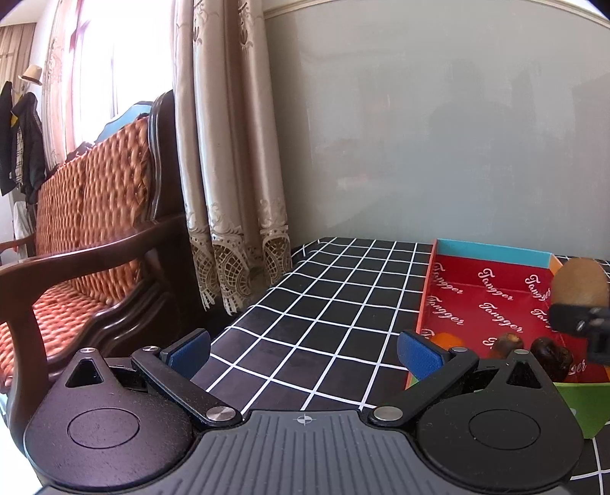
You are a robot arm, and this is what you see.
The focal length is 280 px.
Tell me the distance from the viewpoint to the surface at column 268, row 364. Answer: Depth: 239 mm.
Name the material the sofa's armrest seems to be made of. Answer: Dark, polished wood
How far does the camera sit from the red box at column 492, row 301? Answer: Around 284 mm.
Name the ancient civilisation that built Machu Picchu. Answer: Machu Picchu was built by the Inca.
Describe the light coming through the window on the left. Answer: Very bright, overexposed daylight
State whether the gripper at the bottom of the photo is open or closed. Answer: Open
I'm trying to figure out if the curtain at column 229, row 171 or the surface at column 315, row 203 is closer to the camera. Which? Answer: The nearer one is the curtain at column 229, row 171.
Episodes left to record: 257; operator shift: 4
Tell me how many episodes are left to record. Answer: There are 257 episodes left to record.
